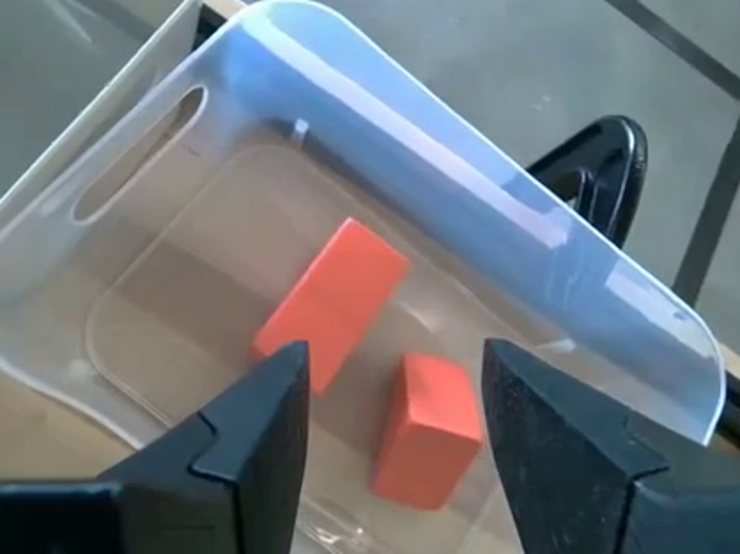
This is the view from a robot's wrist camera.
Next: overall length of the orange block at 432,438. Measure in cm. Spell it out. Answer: six centimetres
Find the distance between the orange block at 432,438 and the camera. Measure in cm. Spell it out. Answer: twenty-one centimetres
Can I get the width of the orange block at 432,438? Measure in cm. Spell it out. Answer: three centimetres
